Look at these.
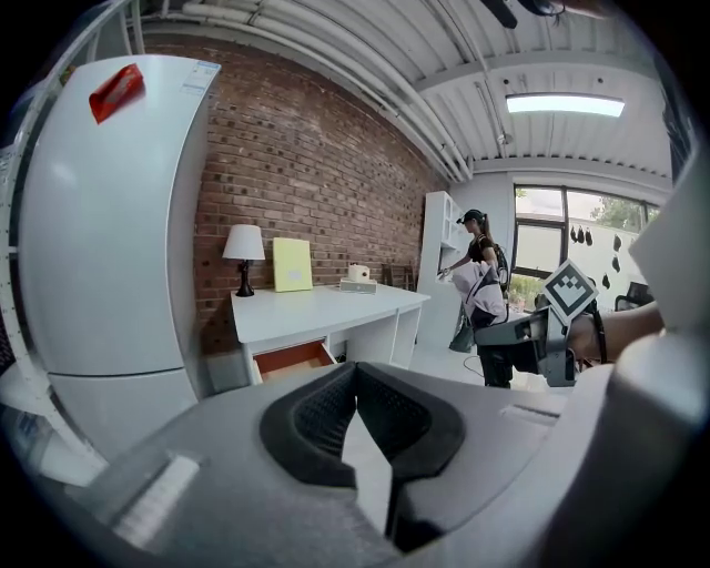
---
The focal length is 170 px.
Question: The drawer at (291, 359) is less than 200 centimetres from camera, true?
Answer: Yes.

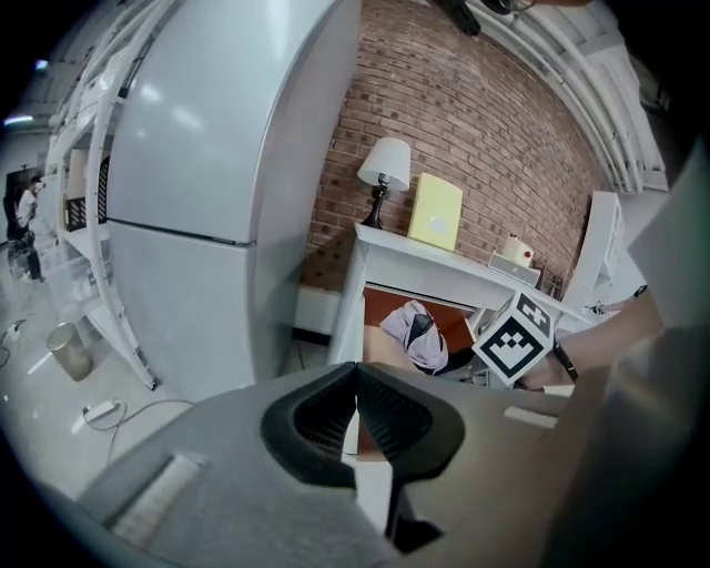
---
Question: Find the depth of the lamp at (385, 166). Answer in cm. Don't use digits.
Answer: Fifty-two centimetres.

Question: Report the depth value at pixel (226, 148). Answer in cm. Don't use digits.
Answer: Sixteen centimetres.

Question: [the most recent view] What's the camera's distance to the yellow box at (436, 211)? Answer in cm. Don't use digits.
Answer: Sixty-eight centimetres.

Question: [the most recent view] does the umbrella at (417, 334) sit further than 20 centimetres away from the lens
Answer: Yes.

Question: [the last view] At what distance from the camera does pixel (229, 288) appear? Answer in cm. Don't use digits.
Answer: Twenty-four centimetres.

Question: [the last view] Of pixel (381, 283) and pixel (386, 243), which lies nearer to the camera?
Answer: Pixel (386, 243).

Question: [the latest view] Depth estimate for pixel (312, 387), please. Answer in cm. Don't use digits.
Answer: Seven centimetres.

